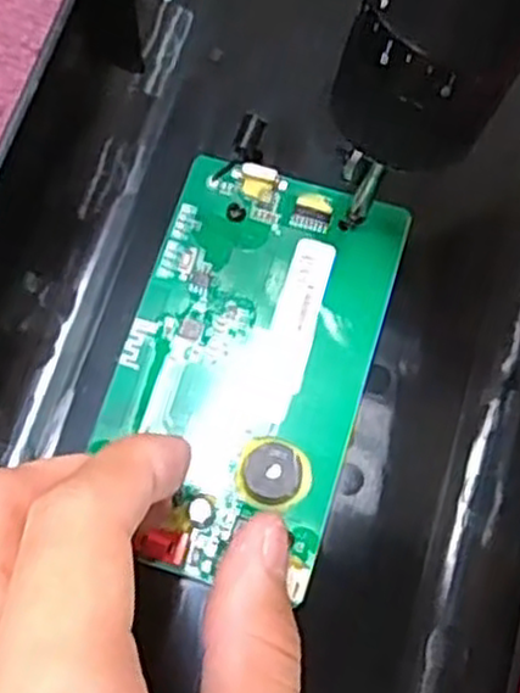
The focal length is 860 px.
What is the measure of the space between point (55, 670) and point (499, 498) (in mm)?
127

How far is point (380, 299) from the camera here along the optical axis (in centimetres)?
22.2

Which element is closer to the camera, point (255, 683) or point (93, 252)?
point (255, 683)

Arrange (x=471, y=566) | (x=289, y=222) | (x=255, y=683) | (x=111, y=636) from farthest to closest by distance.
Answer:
(x=289, y=222), (x=471, y=566), (x=255, y=683), (x=111, y=636)

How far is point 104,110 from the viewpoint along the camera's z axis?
24.4cm

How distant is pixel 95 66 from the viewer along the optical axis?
0.245m

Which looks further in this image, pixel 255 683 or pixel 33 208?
pixel 33 208

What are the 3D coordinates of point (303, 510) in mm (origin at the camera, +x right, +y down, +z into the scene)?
(10, 39, 204)

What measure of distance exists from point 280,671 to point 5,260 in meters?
0.129

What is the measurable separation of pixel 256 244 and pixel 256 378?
3.7cm

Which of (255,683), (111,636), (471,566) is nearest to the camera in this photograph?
(111,636)

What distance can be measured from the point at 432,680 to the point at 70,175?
0.159 meters

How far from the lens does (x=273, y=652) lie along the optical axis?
151mm

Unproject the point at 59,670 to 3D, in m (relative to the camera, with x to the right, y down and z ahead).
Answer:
(-0.027, 0.044, 0.115)

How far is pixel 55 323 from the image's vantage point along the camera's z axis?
22.3cm

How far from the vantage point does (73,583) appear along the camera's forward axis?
0.418 ft

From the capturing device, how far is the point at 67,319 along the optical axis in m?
0.224

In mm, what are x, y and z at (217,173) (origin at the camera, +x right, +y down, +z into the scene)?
(-12, -46, 234)

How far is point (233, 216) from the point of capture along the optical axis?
23.0 centimetres

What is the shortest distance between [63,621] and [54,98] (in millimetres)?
163

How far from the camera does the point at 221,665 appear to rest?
148 mm

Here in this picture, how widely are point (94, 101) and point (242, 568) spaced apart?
0.474ft

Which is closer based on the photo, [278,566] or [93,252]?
[278,566]
